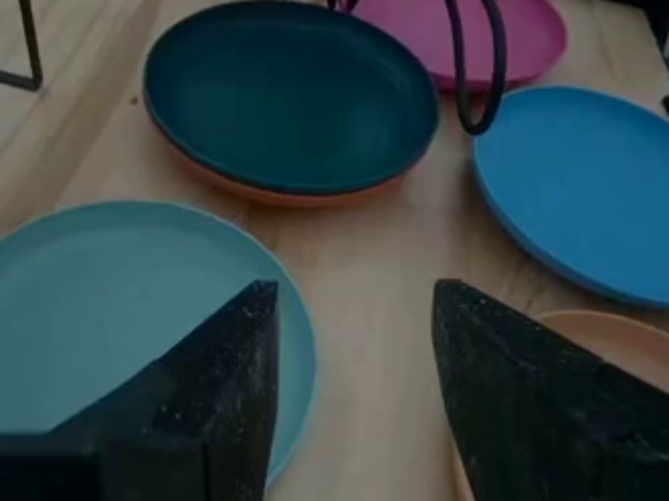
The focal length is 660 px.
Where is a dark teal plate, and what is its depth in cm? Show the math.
Location: (292, 99)
Endpoints: (146, 83), (438, 112)
Size in the image = √((438 - 146)² + (112 - 83)²) = 293 px
True size ≈ 20.2 cm
Depth = focal length · true size / size in the image = 660 · 20.2 / 293 = 45.5 cm
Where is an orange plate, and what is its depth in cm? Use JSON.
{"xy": [651, 354], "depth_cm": 38.0}
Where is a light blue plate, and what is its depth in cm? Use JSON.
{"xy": [71, 304], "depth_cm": 34.5}
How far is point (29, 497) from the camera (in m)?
0.035
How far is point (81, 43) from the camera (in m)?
0.500
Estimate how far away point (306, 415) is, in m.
0.315
